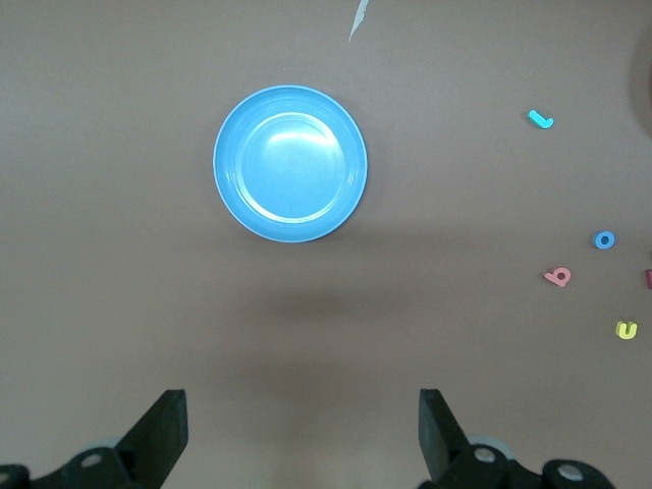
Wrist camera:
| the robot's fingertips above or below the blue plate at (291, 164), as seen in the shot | Below. |
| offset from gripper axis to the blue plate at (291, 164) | 4.0 centimetres to the left, 14.2 centimetres up. |
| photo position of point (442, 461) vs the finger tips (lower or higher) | Lower. |
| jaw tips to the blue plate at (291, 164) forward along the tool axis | 37.1 centimetres. |
